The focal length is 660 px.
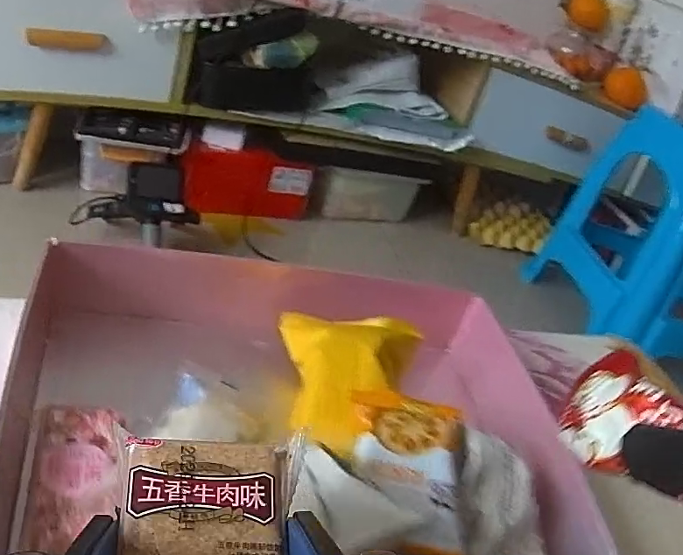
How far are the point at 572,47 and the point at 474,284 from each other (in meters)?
0.628

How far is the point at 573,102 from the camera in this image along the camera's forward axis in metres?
1.244

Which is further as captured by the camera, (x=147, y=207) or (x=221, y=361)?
(x=147, y=207)

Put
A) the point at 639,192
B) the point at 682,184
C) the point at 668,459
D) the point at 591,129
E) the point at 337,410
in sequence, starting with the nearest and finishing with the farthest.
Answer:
1. the point at 668,459
2. the point at 337,410
3. the point at 682,184
4. the point at 591,129
5. the point at 639,192

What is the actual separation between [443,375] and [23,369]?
24.1 cm

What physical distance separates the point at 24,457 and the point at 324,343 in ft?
0.470

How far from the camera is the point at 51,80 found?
0.920m

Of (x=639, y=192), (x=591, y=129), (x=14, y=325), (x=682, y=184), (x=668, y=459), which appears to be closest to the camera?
(x=668, y=459)

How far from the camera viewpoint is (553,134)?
4.179ft

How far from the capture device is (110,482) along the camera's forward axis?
0.218 metres

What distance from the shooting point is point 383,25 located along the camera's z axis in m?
1.062

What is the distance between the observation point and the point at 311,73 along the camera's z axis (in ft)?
3.770

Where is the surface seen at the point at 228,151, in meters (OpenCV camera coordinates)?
(-0.186, -0.217, 1.095)

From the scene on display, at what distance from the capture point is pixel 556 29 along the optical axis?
1429 millimetres

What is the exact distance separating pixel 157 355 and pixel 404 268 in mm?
915

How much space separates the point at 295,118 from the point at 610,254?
0.796 m

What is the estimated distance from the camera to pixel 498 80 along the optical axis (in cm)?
117.0

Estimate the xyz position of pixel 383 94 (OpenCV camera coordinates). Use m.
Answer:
(0.085, -0.331, 1.153)

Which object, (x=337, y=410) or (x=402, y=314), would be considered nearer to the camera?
(x=337, y=410)

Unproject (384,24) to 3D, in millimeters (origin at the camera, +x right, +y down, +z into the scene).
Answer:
(88, -432, 1064)

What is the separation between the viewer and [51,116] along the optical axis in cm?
99.3

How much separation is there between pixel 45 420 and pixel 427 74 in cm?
118.0

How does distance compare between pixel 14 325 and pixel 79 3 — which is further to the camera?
pixel 79 3
